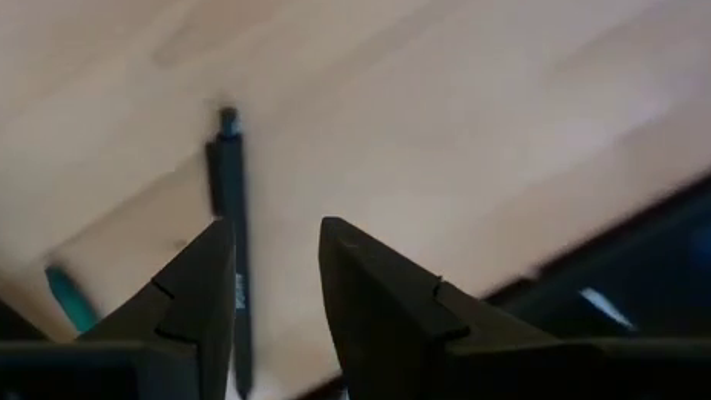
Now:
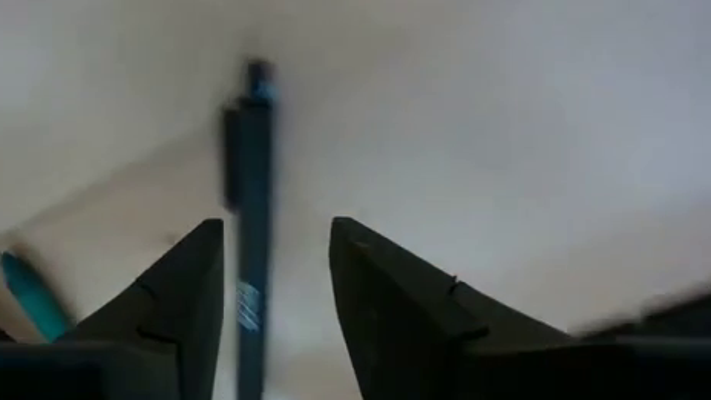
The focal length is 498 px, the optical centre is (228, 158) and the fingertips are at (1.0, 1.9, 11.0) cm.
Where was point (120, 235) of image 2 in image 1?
[134, 245]
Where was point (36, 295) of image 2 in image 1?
[72, 298]
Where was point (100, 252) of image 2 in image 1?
[119, 259]
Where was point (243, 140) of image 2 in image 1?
[222, 165]
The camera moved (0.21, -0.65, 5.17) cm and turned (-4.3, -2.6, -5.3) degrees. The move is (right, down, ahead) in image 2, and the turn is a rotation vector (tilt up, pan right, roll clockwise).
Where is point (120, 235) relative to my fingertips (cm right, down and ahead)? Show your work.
In image 1: (134, 245)
Lens distortion: small
With the camera's turn undone = (134, 245) rotated by (4.3, 2.6, 5.3) degrees = (152, 199)
Disparity in y = 199 − 235 = -36 px
Pixels from centre = 199 − 158 = 41 px
Depth = (focal length × move down − pixels from centre × move ahead) ÷ disparity = (498 × (-0.65) − 41 × 5.17) ÷ (-36) = (-323.7 − 211.97) ÷ (-36) = -535.67 ÷ (-36) = 14.9 cm
Right of the camera = (x − centre x) × depth ÷ focal length = (120 − 228) × 14.9 ÷ 498 = -3.2 cm
Down from the camera = (y − centre y) × depth ÷ focal length = (235 − 158) × 14.9 ÷ 498 = 2.3 cm
Offset = (right, down, depth) − fingertips = (-3.2, 2.3, 14.9) − (1.0, 1.9, 11.0) = (-4.2, 0.4, 3.9) cm
Between the fingers? no
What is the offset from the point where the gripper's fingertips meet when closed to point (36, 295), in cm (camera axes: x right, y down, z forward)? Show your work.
In image 1: (72, 298)
Lens distortion: small
With the camera's turn undone = (72, 298) rotated by (4.3, 2.6, 5.3) degrees = (89, 243)
Disparity in x = 89 − 36 = 53 px
Pixels from centre = 89 − 228 = -139 px
Depth = (focal length × move right − pixels from centre × move ahead) ÷ disparity = (498 × 0.21 − (-139) × 5.17) ÷ 53 = (104.58 − (-718.63)) ÷ 53 = 823.21 ÷ 53 = 15.5 cm
Right of the camera = (x − centre x) × depth ÷ focal length = (36 − 228) × 15.5 ÷ 498 = -6.0 cm
Down from the camera = (y − centre y) × depth ÷ focal length = (295 − 158) × 15.5 ÷ 498 = 4.3 cm
Offset = (right, down, depth) − fingertips = (-6.0, 4.3, 15.5) − (1.0, 1.9, 11.0) = (-7.0, 2.4, 4.5) cm
Between the fingers? no
